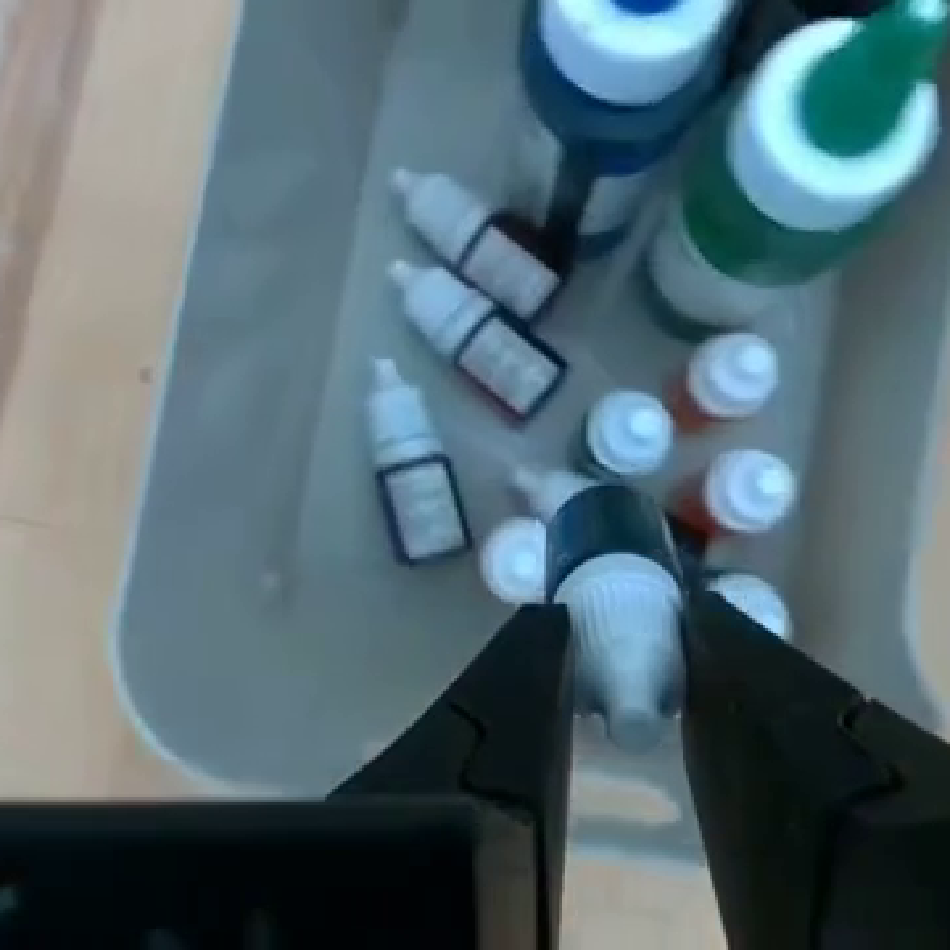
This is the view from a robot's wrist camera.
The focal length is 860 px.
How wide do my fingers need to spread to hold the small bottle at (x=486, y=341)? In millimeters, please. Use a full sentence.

The span of the small bottle at (x=486, y=341) from edge to edge is 16 mm.

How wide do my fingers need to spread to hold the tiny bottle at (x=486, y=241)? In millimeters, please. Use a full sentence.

The span of the tiny bottle at (x=486, y=241) from edge to edge is 16 mm.

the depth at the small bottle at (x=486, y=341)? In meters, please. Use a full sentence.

The range from the camera to the small bottle at (x=486, y=341) is 0.196 m.

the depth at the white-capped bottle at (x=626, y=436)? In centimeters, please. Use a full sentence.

Seen from the camera, the white-capped bottle at (x=626, y=436) lies at a depth of 17.9 cm.

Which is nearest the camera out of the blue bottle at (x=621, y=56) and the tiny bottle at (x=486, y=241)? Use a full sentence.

Of the two, the blue bottle at (x=621, y=56) and the tiny bottle at (x=486, y=241), the one nearest the camera is the blue bottle.

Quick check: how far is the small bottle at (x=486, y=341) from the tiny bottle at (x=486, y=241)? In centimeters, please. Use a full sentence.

distance from the small bottle at (x=486, y=341) to the tiny bottle at (x=486, y=241) is roughly 2.4 cm

